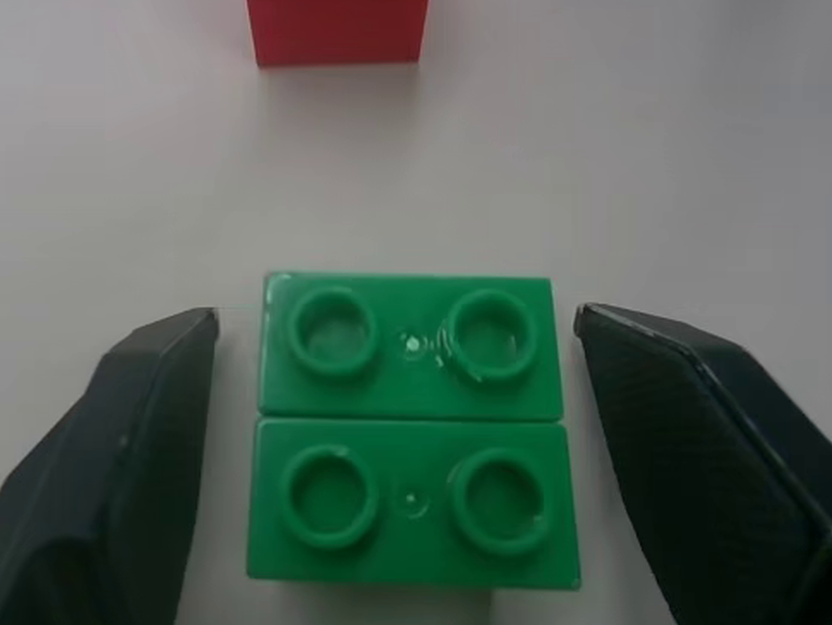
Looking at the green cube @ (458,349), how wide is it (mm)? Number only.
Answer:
18
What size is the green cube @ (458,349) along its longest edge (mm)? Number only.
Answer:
37
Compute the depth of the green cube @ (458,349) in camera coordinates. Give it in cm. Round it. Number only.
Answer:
8
